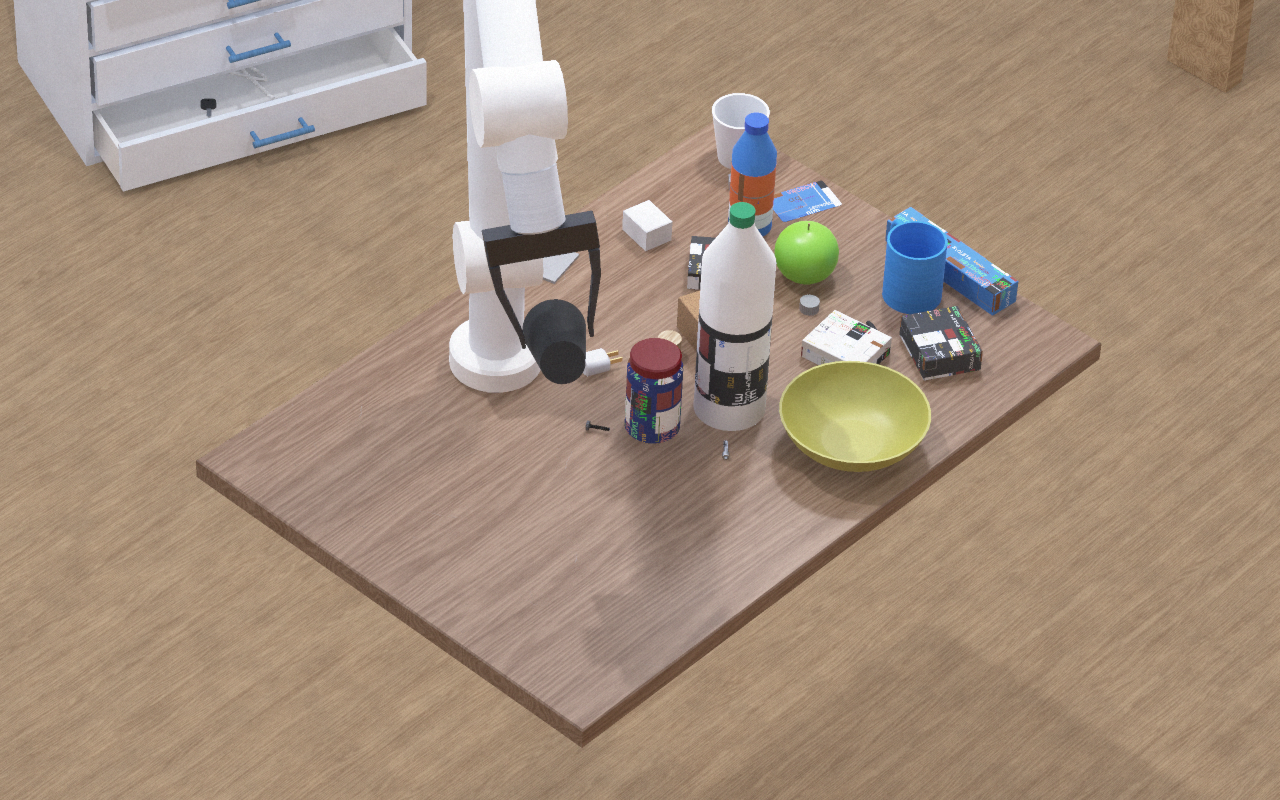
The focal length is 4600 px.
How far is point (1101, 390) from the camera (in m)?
7.068
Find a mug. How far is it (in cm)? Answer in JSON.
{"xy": [914, 266], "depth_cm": 569.7}
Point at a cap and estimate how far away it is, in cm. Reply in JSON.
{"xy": [809, 305], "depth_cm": 573.5}
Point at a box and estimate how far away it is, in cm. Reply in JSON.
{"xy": [940, 343], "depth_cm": 566.2}
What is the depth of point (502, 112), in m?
5.049
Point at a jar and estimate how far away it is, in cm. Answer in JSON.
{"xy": [654, 391], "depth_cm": 549.1}
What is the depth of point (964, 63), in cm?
766.4
